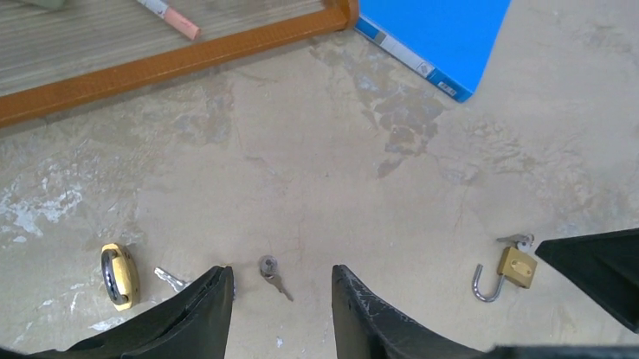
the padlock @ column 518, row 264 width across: 37 mm
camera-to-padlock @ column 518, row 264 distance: 381 mm
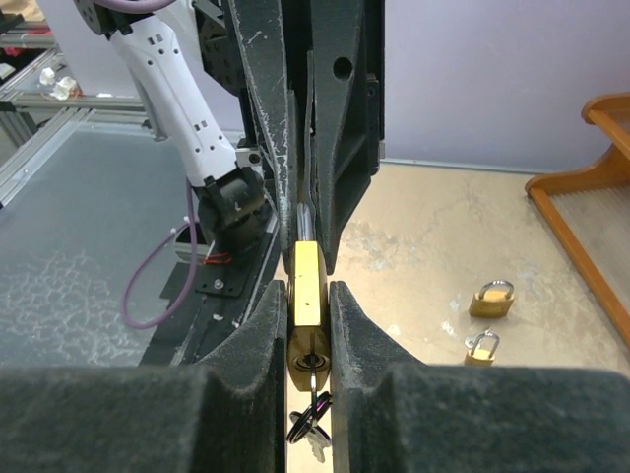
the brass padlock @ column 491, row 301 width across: 49 mm
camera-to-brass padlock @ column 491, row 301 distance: 532 mm
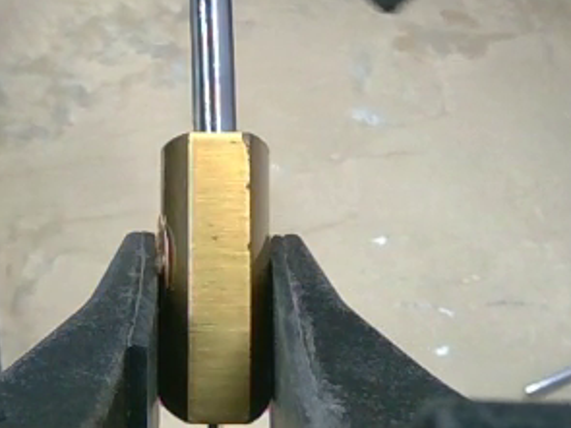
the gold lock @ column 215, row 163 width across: 15 mm
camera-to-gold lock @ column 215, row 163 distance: 119 mm
